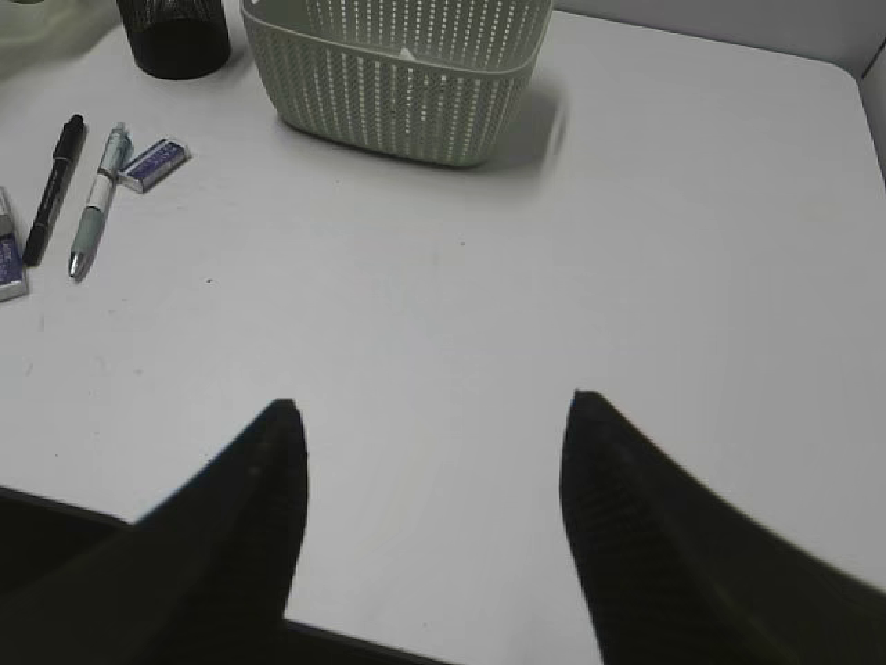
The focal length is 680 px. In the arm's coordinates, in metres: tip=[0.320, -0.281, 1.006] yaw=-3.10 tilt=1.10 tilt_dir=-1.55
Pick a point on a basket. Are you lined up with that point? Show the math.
Basket: at (403, 63)
Where the gripper would land, going straight down: below the picture
Offset right in the picture ≈ -0.012 m
Offset up in the picture ≈ 0.333 m
Picture right, in the arm's axes = (cos(yaw), sin(yaw)) = (cos(-3.10), sin(-3.10)) = (-0.999, -0.042)
Picture up, in the arm's axes = (-sin(yaw), cos(yaw)) = (0.042, -0.999)
Move = offset right × picture right + offset up × picture up = -0.012 × (-0.999, -0.042) + 0.333 × (0.042, -0.999) = (0.026, -0.332) m
Goal = tip + move = (0.320, -0.281) + (0.026, -0.332) = (0.346, -0.613) m
Distance to move = √(0.026² + (-0.332)²) = 0.333 m
Lined up (within 0.02 m)? 0.333 ≥ 0.02, so no
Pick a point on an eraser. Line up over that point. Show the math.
Eraser: at (154, 165)
Where the gripper would land, going straight down: below the picture
Offset right in the picture ≈ -0.182 m
Offset up in the picture ≈ 0.317 m
Picture right, in the arm's axes = (cos(yaw), sin(yaw)) = (cos(-3.10), sin(-3.10)) = (-0.999, -0.042)
Picture up, in the arm's axes = (-sin(yaw), cos(yaw)) = (0.042, -0.999)
Move = offset right × picture right + offset up × picture up = -0.182 × (-0.999, -0.042) + 0.317 × (0.042, -0.999) = (0.195, -0.309) m
Goal = tip + move = (0.320, -0.281) + (0.195, -0.309) = (0.515, -0.590) m
Distance to move = √(0.195² + (-0.309)²) = 0.365 m
Already lined up (within 0.02 m)? 0.365 ≥ 0.02, so no
